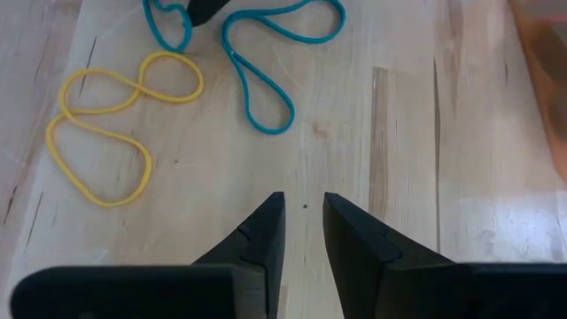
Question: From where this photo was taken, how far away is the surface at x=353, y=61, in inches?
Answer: 7.3 in

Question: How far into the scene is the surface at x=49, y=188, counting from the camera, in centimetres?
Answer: 14.5 cm

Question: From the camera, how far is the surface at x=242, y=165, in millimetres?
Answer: 162 mm

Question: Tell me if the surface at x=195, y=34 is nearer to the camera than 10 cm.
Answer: no

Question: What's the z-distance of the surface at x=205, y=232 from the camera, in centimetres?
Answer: 15.2 cm

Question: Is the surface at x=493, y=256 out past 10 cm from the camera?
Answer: yes

